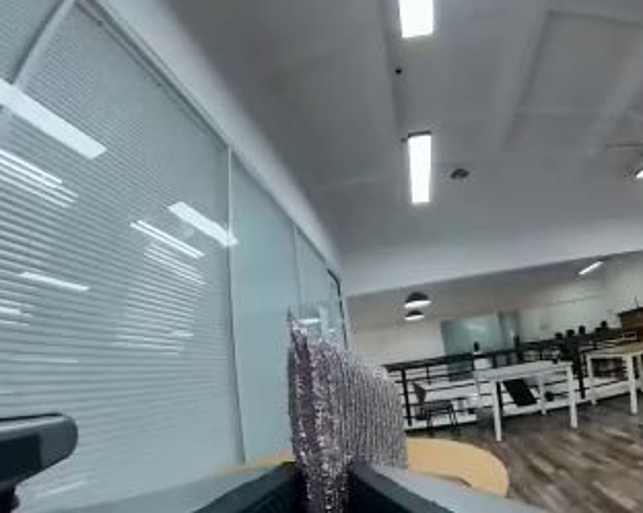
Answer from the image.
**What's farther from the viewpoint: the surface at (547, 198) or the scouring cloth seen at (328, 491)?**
The surface at (547, 198).

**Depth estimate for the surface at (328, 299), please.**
3.37 metres.

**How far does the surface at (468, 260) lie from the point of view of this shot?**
3.94 metres.

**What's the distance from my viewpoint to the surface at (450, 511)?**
0.06 metres.

